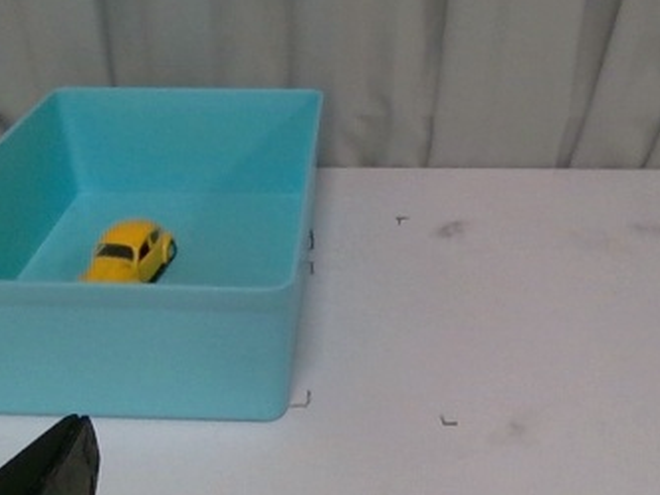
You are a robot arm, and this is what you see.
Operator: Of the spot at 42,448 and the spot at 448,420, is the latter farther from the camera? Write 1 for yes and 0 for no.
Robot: 1
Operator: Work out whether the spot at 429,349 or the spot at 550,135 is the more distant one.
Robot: The spot at 550,135.
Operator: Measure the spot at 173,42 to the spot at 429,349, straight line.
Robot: 33.5 cm.
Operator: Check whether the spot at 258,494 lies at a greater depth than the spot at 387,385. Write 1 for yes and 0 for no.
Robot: 0
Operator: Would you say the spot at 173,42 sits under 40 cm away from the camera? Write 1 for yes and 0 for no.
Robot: 0
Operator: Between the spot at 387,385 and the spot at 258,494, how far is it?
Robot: 11.7 cm.
